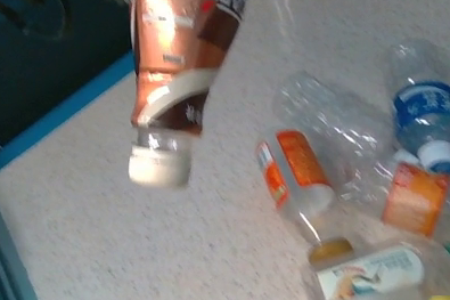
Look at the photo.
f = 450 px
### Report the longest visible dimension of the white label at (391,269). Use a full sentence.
The maximum extent of the white label at (391,269) is roughly 3.0 in.

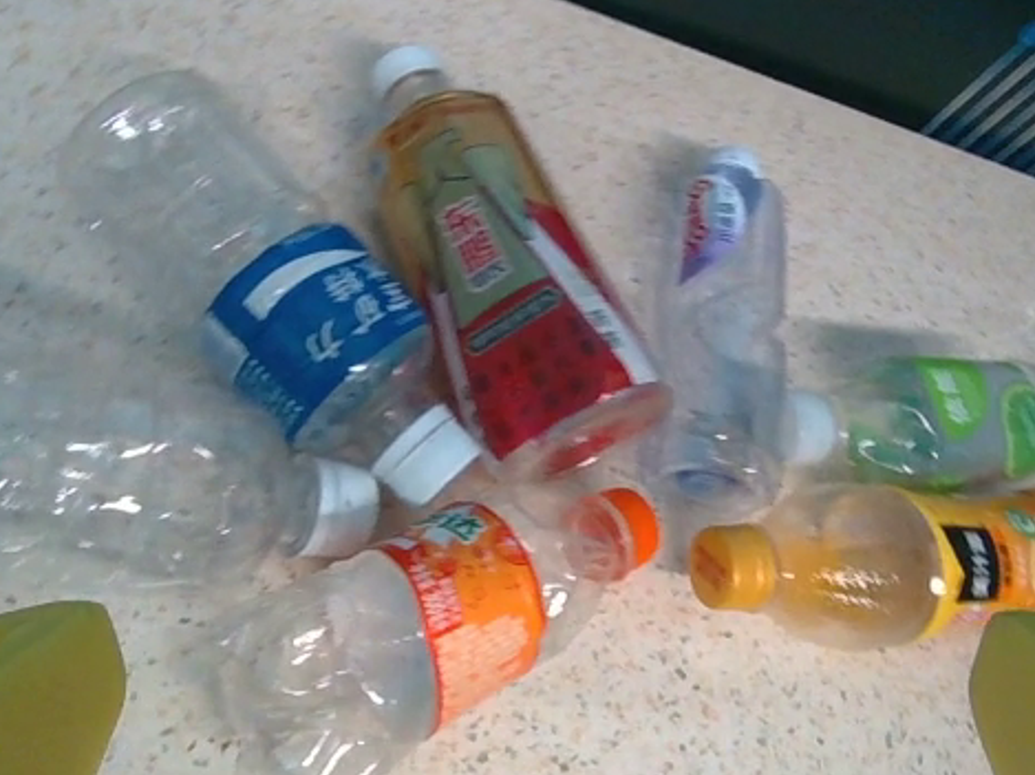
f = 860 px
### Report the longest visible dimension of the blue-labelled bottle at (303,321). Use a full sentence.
The maximum extent of the blue-labelled bottle at (303,321) is roughly 6.2 in.

